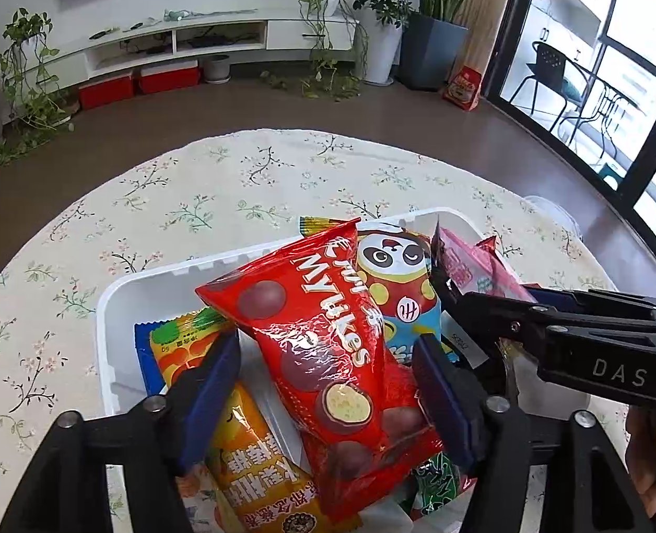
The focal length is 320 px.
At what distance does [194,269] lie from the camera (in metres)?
0.190

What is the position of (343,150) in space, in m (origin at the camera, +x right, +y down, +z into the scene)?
(0.018, -0.132, 0.349)

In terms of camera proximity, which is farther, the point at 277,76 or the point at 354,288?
the point at 277,76

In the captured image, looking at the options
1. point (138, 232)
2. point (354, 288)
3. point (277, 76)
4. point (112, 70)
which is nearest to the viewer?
point (354, 288)

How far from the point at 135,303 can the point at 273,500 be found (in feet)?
0.492

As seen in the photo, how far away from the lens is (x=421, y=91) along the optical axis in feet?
6.490

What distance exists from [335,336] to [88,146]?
65.25 inches

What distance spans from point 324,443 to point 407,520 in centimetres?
8.2

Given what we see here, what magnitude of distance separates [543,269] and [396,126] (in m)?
1.439

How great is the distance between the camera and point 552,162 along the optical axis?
5.602 feet

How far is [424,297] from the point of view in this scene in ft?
0.528

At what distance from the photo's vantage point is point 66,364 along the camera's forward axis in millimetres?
152

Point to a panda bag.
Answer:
(398,277)

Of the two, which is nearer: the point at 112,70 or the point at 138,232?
the point at 138,232

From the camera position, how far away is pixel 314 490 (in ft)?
0.343

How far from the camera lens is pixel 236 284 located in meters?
0.129

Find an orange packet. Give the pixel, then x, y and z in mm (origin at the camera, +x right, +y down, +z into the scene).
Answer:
(261, 470), at (-25, 78, 103)

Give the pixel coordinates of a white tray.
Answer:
(115, 297)

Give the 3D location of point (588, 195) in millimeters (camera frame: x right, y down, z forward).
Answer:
(1714, -452, 1566)

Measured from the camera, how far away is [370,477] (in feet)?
0.342
